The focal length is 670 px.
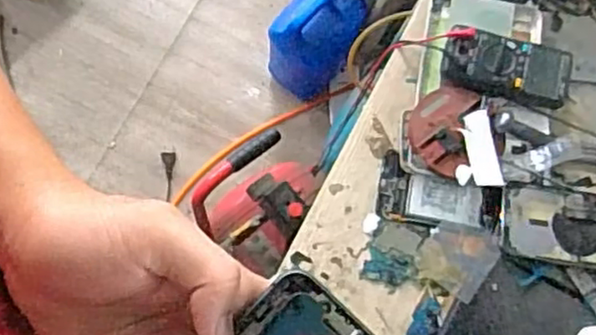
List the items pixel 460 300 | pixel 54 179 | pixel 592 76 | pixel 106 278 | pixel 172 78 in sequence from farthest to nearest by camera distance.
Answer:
pixel 172 78
pixel 592 76
pixel 460 300
pixel 54 179
pixel 106 278

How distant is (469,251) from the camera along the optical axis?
690mm

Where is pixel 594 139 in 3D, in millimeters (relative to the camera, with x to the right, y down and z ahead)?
(309, -29, 728)

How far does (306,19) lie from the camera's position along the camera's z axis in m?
1.272

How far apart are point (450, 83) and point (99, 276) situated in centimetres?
52.3

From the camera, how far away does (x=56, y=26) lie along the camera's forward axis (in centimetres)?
148.3

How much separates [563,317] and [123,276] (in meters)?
0.524

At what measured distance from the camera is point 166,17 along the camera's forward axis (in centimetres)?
152.4

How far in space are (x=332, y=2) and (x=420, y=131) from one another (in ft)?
2.159

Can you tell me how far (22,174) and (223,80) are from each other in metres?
1.206

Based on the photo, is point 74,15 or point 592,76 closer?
point 592,76

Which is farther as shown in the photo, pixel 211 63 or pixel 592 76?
pixel 211 63

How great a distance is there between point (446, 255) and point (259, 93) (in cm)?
86.9

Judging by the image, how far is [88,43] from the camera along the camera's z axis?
1.494m

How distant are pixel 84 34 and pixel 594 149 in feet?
3.758

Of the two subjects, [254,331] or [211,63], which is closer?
[254,331]

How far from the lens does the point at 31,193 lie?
30.2 cm

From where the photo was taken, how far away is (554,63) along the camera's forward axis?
0.708 metres

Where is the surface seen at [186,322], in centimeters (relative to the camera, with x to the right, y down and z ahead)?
(-5.3, 7.4, 31.8)

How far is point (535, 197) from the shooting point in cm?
70.0

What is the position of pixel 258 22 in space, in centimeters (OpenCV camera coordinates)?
(-9.1, -33.4, 152.6)

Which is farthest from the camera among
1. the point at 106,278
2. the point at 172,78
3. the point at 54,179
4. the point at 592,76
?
the point at 172,78

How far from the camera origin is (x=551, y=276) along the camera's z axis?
68.3 centimetres
